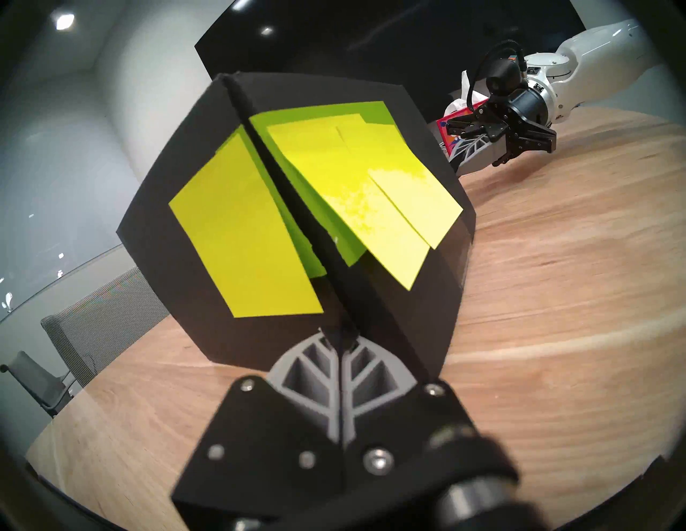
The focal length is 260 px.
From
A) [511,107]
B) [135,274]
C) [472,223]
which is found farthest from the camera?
[135,274]

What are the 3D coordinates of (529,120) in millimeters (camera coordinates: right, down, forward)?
(223, -169, 269)

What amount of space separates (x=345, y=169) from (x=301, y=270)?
0.159 feet

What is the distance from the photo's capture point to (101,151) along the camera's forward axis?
1873 millimetres

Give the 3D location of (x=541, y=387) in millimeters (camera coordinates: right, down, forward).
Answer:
(79, 49, 90)

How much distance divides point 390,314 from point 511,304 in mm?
80

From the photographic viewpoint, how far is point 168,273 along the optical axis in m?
0.18

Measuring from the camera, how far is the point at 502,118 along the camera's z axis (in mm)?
285

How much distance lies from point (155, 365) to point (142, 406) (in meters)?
0.11

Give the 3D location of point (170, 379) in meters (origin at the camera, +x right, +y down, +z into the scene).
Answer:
(-0.190, 0.129, 0.262)

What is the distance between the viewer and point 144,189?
0.474ft

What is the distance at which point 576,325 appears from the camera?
104 millimetres

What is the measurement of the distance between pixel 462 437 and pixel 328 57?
1358 mm

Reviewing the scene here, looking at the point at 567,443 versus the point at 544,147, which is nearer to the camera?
the point at 567,443

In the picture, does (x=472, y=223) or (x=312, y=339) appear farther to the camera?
(x=472, y=223)

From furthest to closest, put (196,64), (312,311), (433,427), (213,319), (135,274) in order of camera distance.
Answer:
(196,64)
(135,274)
(213,319)
(312,311)
(433,427)

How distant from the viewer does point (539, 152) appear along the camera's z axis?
1.262 ft

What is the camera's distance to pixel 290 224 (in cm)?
10.7

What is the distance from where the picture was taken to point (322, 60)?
3.443ft

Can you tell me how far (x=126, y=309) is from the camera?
0.62 metres

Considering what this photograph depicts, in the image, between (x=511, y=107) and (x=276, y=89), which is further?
(x=511, y=107)

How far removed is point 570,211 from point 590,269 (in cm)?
9.1
